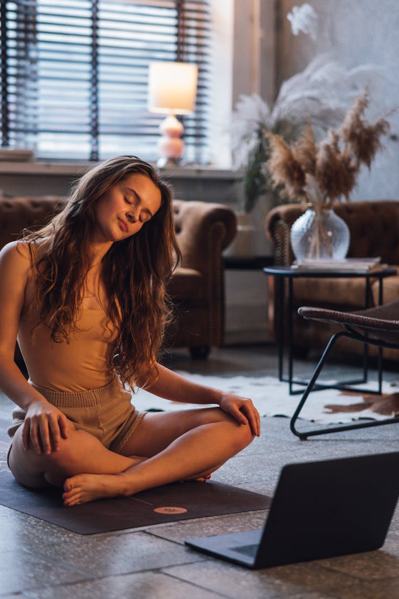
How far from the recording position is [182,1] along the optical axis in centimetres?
587

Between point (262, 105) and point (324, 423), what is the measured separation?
2.94 meters

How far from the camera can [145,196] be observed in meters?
2.02

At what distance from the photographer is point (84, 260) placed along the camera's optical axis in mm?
2084

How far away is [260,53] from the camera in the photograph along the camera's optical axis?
5.94m

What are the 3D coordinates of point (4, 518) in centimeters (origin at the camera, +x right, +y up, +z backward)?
(-39, -44, -186)

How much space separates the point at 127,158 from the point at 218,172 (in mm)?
3749

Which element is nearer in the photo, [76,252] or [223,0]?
[76,252]

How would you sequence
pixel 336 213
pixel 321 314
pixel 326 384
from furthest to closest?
pixel 336 213 → pixel 326 384 → pixel 321 314

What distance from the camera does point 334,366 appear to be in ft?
14.3

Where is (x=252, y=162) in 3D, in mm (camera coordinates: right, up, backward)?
(316, 813, -5464)

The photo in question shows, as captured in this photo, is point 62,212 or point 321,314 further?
point 321,314

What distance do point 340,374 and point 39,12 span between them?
9.47 feet

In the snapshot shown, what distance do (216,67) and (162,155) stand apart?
36.2 inches

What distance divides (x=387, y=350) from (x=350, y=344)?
239mm

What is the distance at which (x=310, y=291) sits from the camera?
4469mm

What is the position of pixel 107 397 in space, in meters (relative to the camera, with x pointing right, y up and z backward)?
(-0.21, -0.22, -2.10)

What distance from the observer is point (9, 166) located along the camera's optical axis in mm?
5174

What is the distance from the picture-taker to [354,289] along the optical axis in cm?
418

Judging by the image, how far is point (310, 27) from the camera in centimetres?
564

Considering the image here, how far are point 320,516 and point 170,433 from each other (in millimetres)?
641

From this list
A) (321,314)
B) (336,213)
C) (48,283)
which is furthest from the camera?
(336,213)

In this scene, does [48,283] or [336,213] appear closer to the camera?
[48,283]
